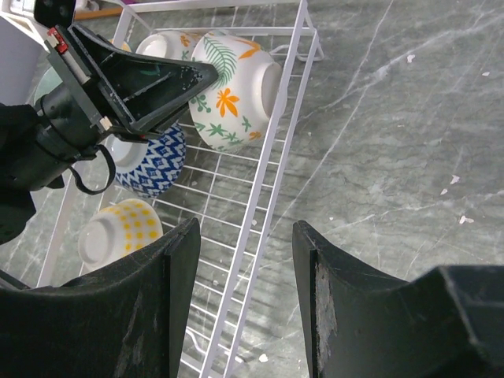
**If this photo were rotated 360 degrees, which side would the blue-and-white bowl at pixel (147, 167) be on, left or right?**
left

**Sorting detections by x ascending, would the yellow sun-patterned bowl at pixel (127, 226) come after or before an object sitting exactly at the image centre?**
before

